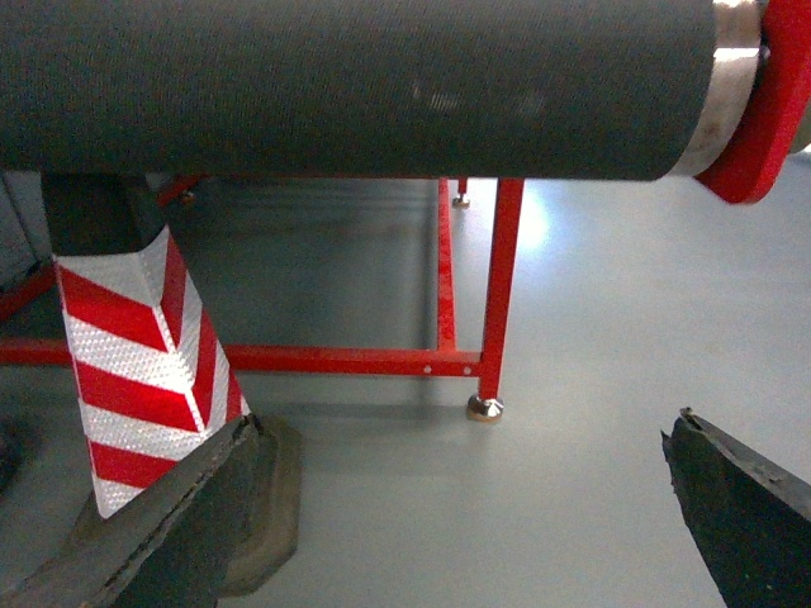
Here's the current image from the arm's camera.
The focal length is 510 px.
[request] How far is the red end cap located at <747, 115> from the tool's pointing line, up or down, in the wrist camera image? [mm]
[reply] up by 34 mm
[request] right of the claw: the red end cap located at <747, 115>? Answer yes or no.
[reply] yes
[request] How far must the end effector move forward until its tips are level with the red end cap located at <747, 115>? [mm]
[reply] 169 mm
